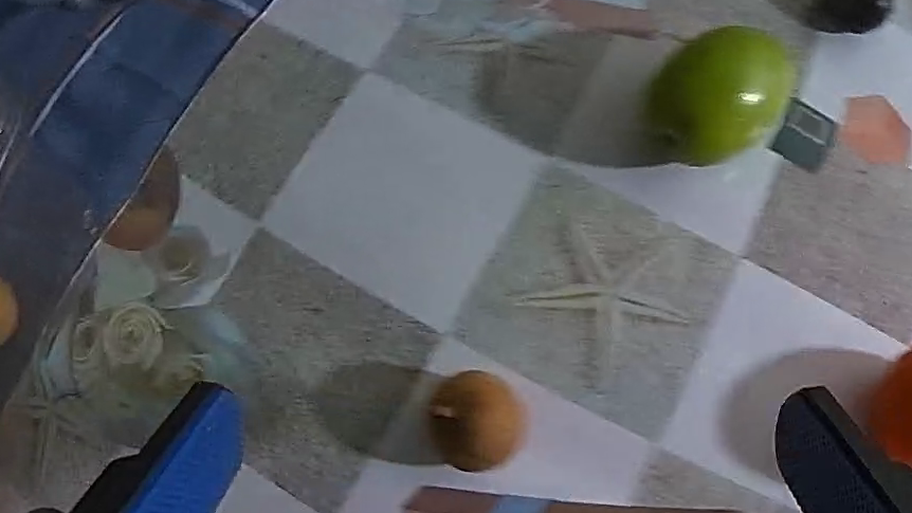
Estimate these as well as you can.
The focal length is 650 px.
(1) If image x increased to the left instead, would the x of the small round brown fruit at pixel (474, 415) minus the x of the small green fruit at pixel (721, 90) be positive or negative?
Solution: positive
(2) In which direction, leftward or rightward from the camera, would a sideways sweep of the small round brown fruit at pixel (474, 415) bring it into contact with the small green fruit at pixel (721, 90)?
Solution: rightward
